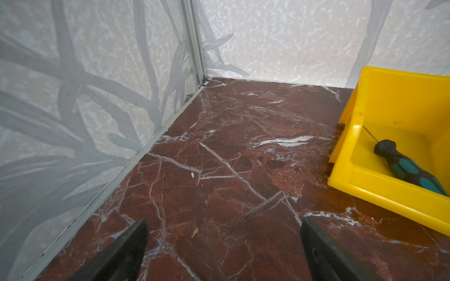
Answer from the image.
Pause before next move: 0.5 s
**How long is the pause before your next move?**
0.5 s

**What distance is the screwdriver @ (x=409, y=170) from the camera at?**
Roughly 17.6 cm

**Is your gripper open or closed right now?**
Open

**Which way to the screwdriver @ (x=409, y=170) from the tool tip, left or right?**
Right

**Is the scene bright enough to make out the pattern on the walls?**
Yes, it's lit well enough

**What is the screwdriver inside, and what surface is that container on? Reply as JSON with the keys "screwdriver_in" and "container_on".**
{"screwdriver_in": "yellow bin", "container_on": "reddish-brown marble-patterned surface"}

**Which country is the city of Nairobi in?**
Kenya

